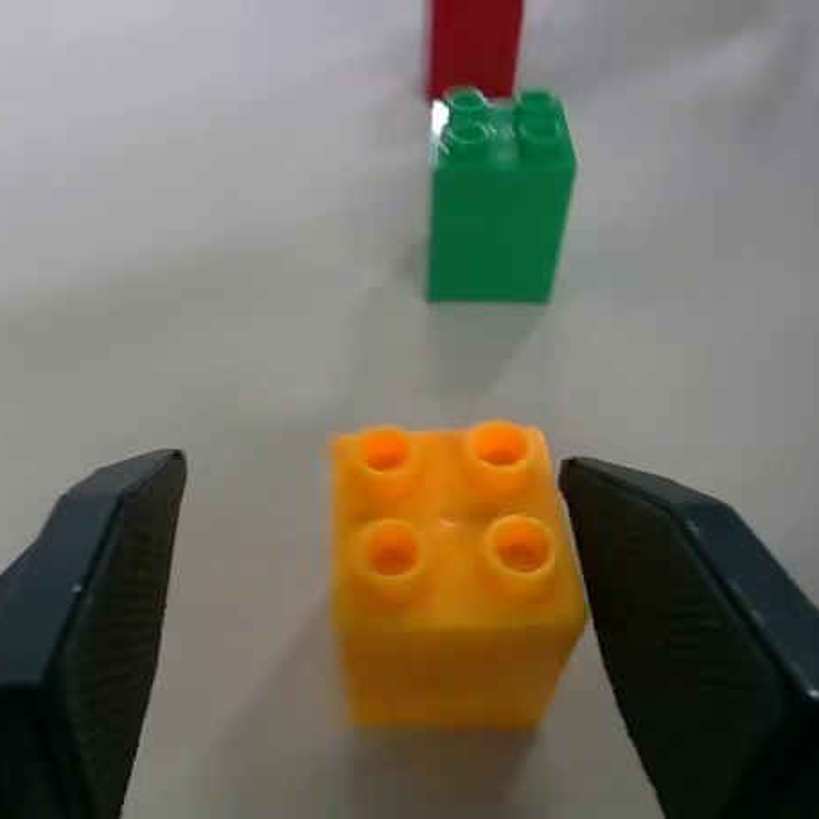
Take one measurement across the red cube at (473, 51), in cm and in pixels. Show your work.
Real size ≈ 2.9 cm
Edges: (426, 51), (518, 51)
Size in pixels = 518 - 426 = 92 px
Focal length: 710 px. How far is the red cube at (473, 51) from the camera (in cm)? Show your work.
Distance from the camera = focal length · real size / size in pixels = 710 · 2.9 / 92 = 22.4 cm
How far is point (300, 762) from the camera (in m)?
0.109
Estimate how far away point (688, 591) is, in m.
0.072
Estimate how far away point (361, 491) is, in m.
0.100
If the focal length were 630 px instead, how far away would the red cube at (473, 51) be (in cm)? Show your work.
Distance from the camera = focal length · real size / size in pixels = 630 · 2.9 / 92 = 19.9 cm
